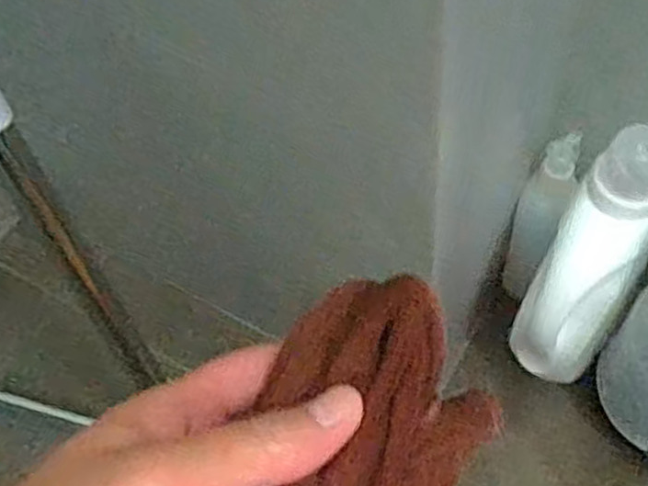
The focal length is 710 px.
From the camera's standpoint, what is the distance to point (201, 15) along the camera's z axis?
0.489 m

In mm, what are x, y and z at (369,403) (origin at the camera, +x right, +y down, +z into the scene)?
(15, 51, 224)

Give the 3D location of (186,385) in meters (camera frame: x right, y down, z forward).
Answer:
(-0.042, 0.045, 0.237)

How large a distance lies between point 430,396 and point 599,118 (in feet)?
1.427

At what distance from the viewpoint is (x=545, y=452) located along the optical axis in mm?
666

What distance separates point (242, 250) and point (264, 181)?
0.055m

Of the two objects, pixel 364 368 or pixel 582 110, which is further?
pixel 582 110

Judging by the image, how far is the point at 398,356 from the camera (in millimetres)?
232

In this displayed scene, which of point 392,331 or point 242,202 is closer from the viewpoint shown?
point 392,331

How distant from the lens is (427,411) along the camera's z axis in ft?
0.787

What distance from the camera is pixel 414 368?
236 millimetres

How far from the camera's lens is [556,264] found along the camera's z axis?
21.20 inches

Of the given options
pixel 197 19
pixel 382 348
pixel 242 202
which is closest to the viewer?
pixel 382 348

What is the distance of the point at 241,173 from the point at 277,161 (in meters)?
0.029

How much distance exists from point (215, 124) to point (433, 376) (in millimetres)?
325

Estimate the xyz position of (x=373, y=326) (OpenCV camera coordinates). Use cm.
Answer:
(1.6, 2.7, 23.1)

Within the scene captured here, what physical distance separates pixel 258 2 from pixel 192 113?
8.9 cm

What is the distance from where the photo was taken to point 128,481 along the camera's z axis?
0.193 m

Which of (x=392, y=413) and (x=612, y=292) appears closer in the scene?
(x=392, y=413)

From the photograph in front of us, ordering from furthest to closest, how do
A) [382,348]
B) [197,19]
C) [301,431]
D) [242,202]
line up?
1. [242,202]
2. [197,19]
3. [382,348]
4. [301,431]

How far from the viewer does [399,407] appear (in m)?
0.230

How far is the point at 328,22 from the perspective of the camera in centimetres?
53.6

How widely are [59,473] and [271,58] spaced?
1.250ft
